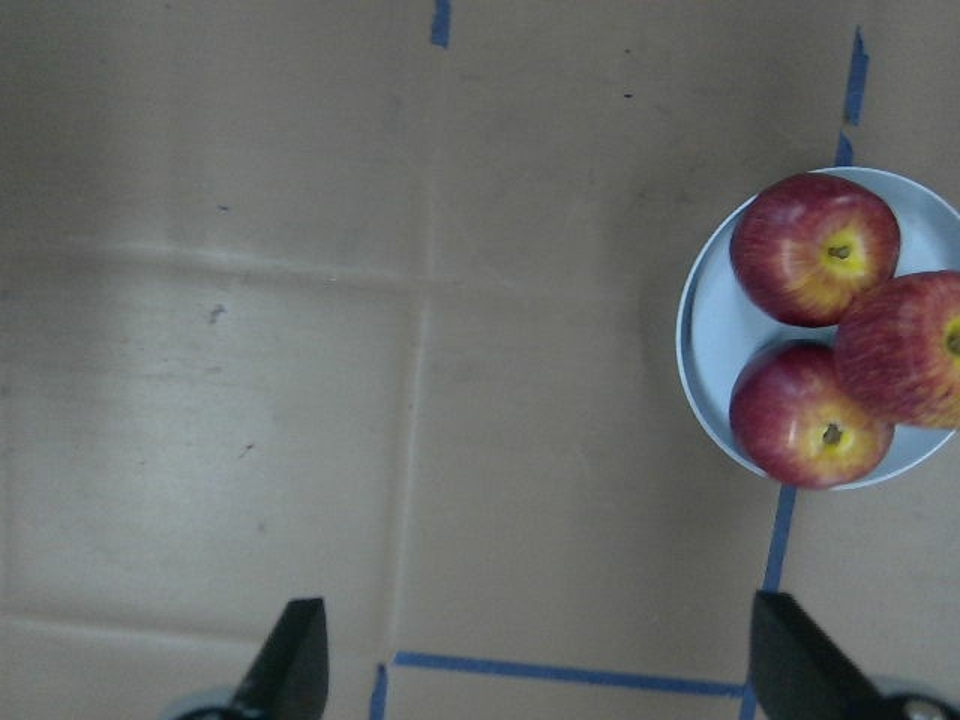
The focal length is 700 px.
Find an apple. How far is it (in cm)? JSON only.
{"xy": [815, 240], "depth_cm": 33.3}
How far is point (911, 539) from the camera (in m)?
0.43
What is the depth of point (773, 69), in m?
0.39
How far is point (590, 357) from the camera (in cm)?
41.3
